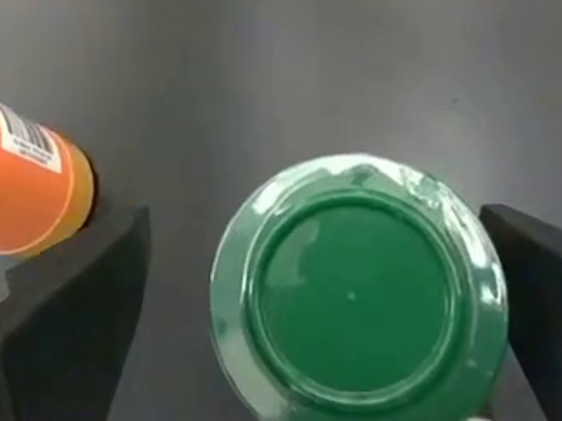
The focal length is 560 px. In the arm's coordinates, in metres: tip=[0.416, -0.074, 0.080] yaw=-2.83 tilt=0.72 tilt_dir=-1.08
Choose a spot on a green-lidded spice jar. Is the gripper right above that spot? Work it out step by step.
Green-lidded spice jar: at (357, 292)
Where the gripper would land: (316, 226)
Error right in the picture ≈ 0.007 m
Error up in the picture ≈ -0.014 m
Picture right, in the arm's axes = (cos(yaw), sin(yaw)) = (cos(-2.83), sin(-2.83)) = (-0.952, -0.307)
Picture up, in the arm's axes = (-sin(yaw), cos(yaw)) = (0.307, -0.952)
Move = error right × picture right + error up × picture up = 0.007 × (-0.952, -0.307) + (-0.014) × (0.307, -0.952) = (-0.011, 0.011) m
Target = tip + move = (0.416, -0.074) + (-0.011, 0.011) = (0.405, -0.063) m
Length of the move = √((-0.011)² + 0.011²) = 0.016 m
Lined up (within 0.02 m)? 0.016 < 0.02, so yes
